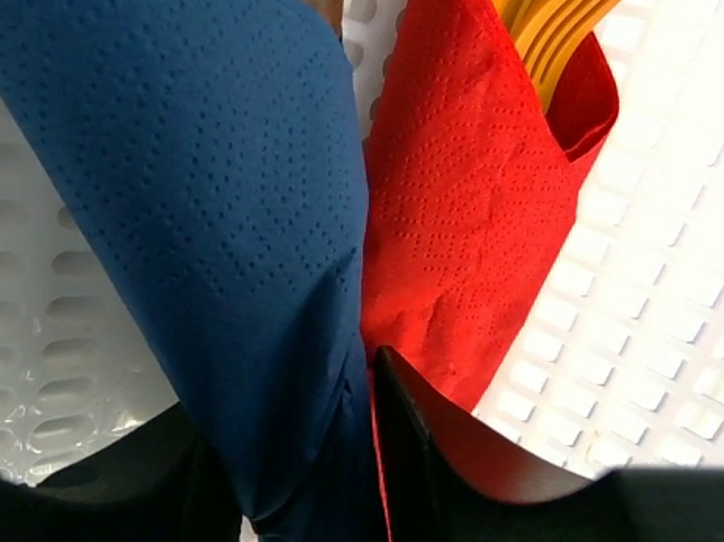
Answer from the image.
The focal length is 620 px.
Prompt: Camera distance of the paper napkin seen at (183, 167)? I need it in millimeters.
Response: Estimated at 74 mm.

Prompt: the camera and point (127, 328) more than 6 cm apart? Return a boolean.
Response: true

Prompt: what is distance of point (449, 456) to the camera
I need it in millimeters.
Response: It's about 82 mm away.

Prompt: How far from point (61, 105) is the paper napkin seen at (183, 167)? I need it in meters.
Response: Roughly 0.015 m.

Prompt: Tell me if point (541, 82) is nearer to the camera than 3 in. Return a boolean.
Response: false

